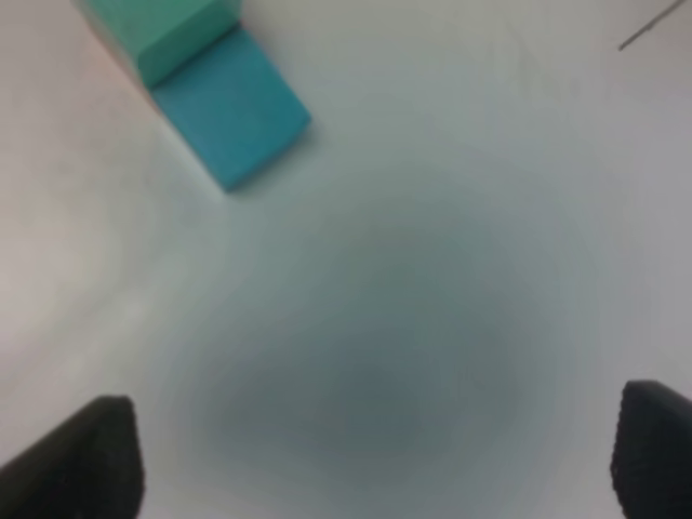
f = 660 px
A string stretched from the green cube at x=163, y=30 to pixel x=381, y=503 would measure 201 millimeters.
Going straight from pixel x=426, y=324 to the blue cube at x=229, y=111 covers 120 millimeters.
The range from the camera to pixel x=168, y=310 is 256 millimeters.
Looking through the camera, the blue cube at x=229, y=111 is about 247 millimeters away.
Of the pair the green cube at x=163, y=30 and pixel x=381, y=503, the one farther out is pixel x=381, y=503.
Pixel x=173, y=403 lies at roughly 256 millimeters from the camera.
As far as I can tell, pixel x=426, y=324 is 284 millimeters from the camera.
